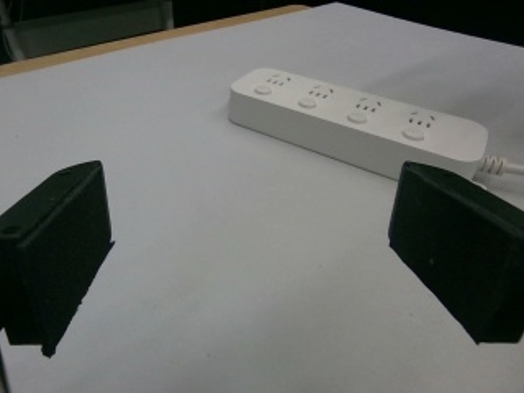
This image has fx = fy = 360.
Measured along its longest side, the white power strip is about 194 millimeters.
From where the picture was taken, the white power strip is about 265 millimeters away.
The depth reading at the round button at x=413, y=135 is 259 millimeters.
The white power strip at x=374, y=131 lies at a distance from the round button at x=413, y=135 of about 27 millimeters.
